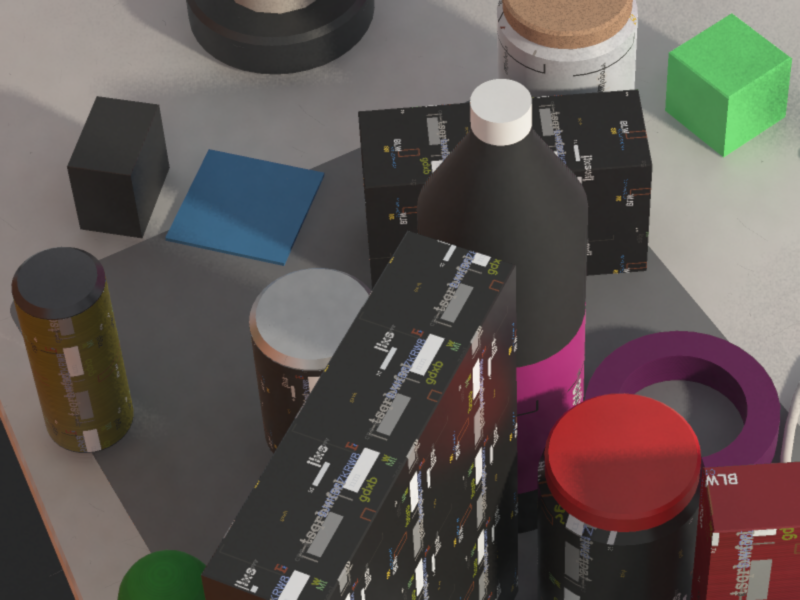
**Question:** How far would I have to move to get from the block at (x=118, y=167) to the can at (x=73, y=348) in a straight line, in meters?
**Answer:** 0.18

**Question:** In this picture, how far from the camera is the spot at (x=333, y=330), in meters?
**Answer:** 1.36

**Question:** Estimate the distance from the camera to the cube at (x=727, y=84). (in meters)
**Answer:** 1.54

